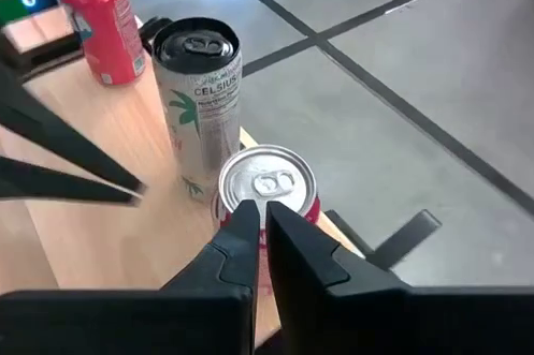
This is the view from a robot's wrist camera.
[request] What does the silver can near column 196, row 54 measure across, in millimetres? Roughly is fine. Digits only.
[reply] 49
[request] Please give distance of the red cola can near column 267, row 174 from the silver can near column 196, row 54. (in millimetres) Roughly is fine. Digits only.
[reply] 83
